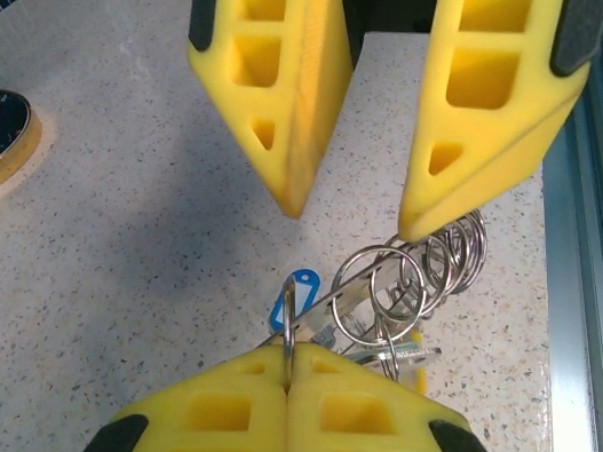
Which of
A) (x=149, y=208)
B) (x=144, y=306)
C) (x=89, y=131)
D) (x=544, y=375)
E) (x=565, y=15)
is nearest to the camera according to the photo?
(x=565, y=15)

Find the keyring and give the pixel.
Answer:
[287,328]

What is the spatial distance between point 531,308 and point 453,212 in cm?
22.1

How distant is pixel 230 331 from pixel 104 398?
8.1 cm

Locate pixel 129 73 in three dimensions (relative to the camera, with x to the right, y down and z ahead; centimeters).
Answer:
(-18.7, -16.6, 47.0)

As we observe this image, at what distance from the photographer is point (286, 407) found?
68 millimetres

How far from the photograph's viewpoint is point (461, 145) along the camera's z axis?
0.252 ft

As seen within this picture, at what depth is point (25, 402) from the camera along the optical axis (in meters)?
0.26

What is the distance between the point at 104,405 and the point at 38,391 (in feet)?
0.15

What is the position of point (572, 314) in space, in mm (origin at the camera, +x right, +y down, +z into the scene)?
(160, 52, 271)

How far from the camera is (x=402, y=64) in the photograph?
0.44 m

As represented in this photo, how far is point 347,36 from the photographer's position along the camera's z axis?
116 mm

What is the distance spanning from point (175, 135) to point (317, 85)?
330 millimetres

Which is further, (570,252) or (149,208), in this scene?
(149,208)

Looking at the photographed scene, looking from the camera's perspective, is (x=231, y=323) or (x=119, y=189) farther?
(x=119, y=189)

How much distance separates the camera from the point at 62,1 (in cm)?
60.8

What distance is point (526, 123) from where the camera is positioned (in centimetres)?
7.4

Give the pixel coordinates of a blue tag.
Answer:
[301,291]

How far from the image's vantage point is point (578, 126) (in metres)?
0.37
